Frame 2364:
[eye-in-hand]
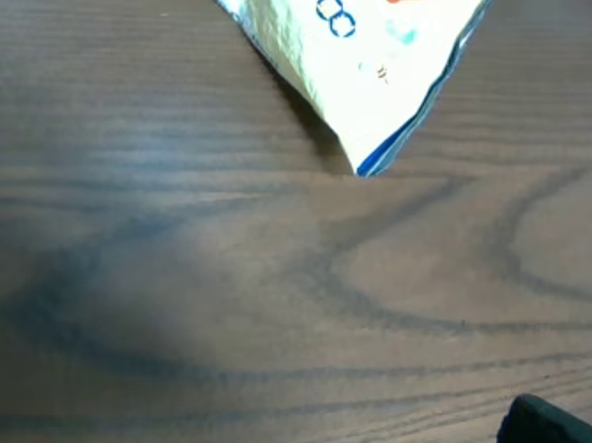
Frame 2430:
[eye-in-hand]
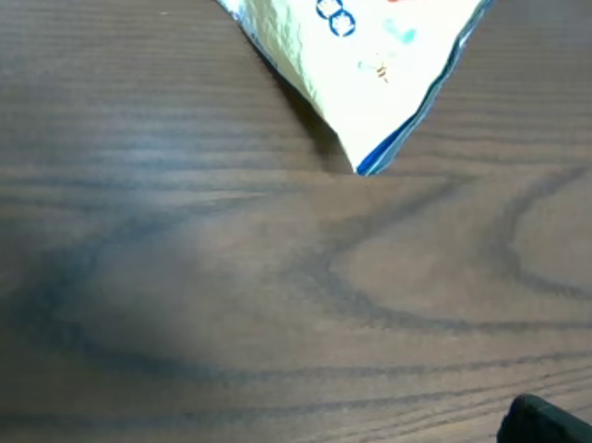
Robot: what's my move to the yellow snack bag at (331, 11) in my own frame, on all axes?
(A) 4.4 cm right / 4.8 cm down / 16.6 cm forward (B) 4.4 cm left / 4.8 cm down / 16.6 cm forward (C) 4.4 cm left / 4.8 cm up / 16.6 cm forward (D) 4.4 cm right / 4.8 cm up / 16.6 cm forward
D
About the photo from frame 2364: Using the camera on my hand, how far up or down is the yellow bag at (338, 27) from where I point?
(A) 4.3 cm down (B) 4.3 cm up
B
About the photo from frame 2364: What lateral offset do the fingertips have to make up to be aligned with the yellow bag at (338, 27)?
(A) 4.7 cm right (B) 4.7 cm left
A
